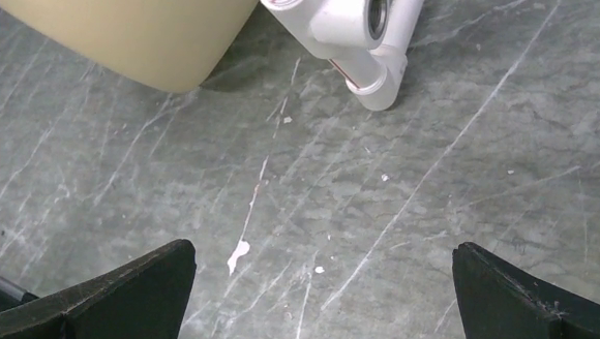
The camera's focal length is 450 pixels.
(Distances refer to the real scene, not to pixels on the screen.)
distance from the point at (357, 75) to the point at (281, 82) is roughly 13.2 cm
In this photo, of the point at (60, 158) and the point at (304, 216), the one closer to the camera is the point at (304, 216).
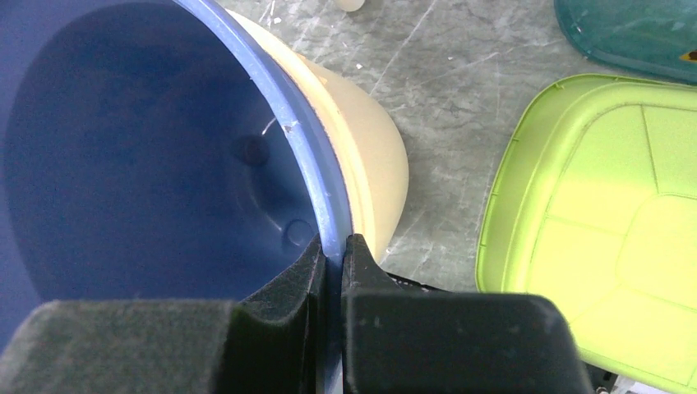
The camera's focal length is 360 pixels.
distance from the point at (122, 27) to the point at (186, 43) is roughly 3.3 cm
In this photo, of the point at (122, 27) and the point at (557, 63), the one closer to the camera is the point at (122, 27).
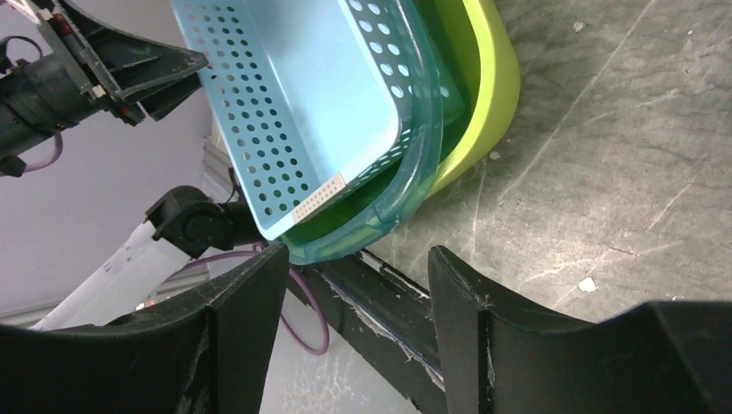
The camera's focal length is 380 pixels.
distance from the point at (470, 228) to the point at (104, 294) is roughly 40.6 cm
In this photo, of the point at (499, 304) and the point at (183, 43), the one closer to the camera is the point at (499, 304).
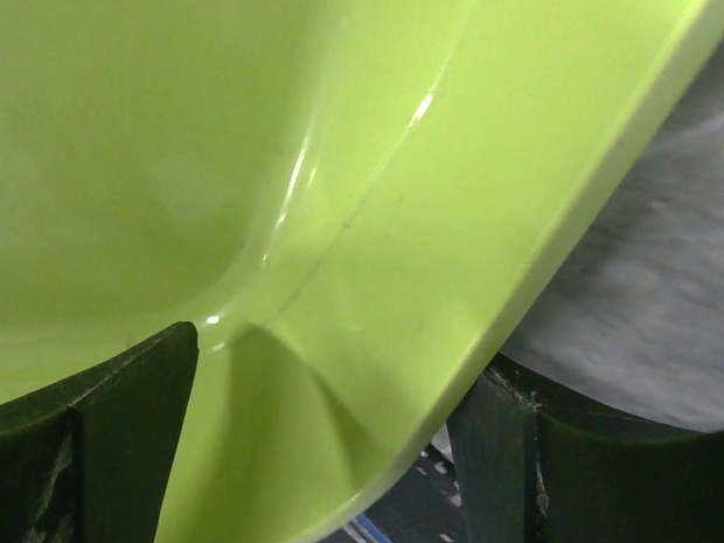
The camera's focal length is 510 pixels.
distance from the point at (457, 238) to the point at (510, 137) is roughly 2.2 cm
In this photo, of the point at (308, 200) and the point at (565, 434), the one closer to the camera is the point at (565, 434).
